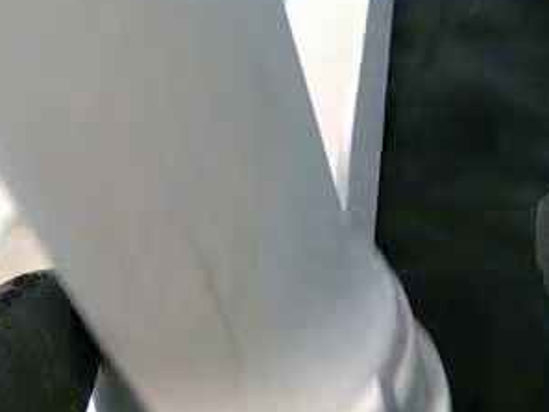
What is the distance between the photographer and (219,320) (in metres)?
0.081

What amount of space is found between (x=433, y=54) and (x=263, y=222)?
199mm

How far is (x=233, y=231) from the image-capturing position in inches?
3.00

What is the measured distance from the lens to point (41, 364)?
0.257 feet

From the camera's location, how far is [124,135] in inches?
2.65

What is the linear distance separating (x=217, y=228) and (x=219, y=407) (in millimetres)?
26

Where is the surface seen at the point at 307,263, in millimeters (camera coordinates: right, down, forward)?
(4, 6, 84)

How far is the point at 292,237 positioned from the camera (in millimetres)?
82

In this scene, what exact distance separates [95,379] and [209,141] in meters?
0.038

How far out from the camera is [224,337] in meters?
0.083

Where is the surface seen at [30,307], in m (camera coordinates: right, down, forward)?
(-0.026, 0.011, 0.080)

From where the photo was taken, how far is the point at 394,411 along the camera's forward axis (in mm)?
99

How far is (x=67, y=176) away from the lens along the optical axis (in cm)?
7.0
